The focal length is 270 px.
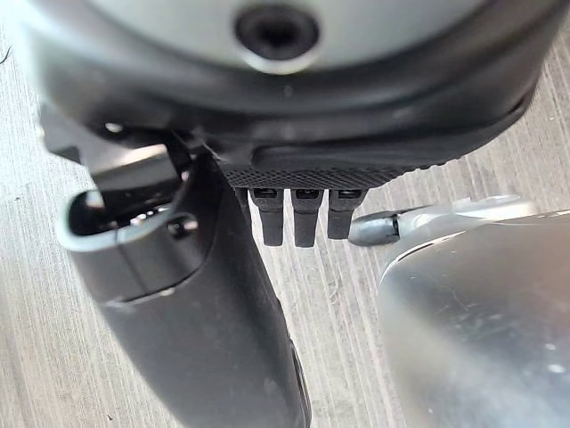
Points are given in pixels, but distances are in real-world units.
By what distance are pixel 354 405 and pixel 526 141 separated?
25.43 inches

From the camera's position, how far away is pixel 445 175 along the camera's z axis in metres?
0.549

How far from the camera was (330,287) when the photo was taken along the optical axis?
59.6 cm

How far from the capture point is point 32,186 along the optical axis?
0.777 meters

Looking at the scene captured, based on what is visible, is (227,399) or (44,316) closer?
(227,399)

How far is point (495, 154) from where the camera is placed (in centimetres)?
53.9

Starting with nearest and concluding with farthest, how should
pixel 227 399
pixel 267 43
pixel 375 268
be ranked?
pixel 267 43, pixel 227 399, pixel 375 268

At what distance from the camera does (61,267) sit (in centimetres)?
72.8

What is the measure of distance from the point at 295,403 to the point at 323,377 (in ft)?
1.908

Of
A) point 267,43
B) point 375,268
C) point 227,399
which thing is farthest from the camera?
point 375,268

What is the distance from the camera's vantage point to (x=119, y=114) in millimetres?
50

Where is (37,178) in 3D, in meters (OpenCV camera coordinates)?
(-0.713, -0.131, 0.774)

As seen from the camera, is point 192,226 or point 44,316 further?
point 44,316

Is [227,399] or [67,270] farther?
[67,270]

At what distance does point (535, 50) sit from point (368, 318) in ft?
1.939

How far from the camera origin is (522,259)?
5.41 inches

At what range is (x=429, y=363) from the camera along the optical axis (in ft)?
0.454

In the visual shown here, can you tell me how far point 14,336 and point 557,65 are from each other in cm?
148.0

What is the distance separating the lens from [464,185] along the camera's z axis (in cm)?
54.5

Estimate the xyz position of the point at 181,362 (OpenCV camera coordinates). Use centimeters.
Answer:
(-2.4, 3.2, 6.2)

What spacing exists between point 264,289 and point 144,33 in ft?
0.197

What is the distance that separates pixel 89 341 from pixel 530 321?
0.880 metres

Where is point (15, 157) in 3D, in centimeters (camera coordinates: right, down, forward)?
(-81.7, -20.3, 80.8)
